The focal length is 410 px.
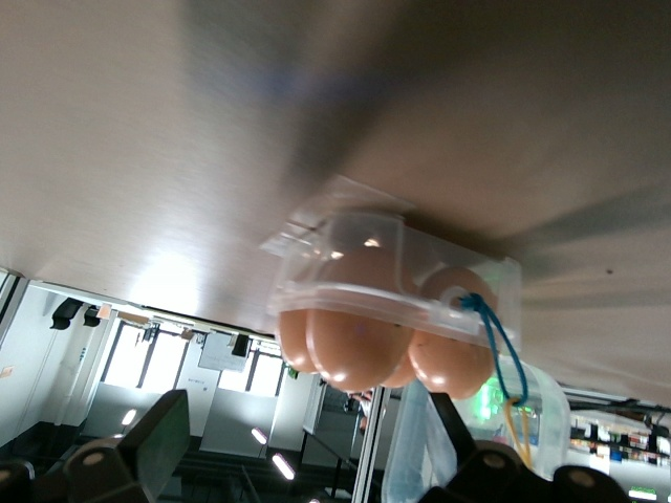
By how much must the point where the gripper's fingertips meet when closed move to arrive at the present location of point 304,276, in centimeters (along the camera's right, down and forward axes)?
(-0.3, -5.0, 0.5)

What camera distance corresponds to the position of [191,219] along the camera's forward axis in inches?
8.87

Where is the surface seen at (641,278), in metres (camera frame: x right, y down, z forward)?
(0.124, 0.010, 0.165)

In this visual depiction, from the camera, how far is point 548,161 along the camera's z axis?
0.338ft

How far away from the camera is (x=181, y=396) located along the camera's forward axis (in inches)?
5.57

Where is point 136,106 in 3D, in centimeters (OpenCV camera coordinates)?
(-6.0, -4.4, 12.0)

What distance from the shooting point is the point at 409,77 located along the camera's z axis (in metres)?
0.085

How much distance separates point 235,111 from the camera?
11.2cm

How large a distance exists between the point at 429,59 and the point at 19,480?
0.133 meters

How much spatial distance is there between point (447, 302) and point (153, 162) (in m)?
0.126

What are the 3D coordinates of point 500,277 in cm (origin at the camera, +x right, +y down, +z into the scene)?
(6.9, 1.0, 17.2)

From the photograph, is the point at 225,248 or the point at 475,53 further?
the point at 225,248

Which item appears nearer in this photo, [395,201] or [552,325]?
[395,201]

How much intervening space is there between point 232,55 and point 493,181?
0.257 ft

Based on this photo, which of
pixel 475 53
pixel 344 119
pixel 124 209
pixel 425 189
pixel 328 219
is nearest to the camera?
pixel 475 53

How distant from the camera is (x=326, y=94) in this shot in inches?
3.79

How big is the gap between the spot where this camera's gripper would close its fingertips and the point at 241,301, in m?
0.432

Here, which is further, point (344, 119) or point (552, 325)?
point (552, 325)

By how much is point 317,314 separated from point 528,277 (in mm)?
106

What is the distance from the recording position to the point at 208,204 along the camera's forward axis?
194 mm

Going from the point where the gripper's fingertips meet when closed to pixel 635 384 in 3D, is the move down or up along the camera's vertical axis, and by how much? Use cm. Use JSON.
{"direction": "down", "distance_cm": 10.9}

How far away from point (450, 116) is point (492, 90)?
12mm

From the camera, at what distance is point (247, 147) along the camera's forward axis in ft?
0.426

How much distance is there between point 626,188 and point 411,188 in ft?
0.193

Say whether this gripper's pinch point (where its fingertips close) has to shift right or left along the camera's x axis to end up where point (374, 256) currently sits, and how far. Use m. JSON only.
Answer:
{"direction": "right", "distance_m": 0.024}

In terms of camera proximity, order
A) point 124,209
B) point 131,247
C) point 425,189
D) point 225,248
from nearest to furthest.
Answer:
point 425,189
point 124,209
point 225,248
point 131,247

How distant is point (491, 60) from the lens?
0.076 m
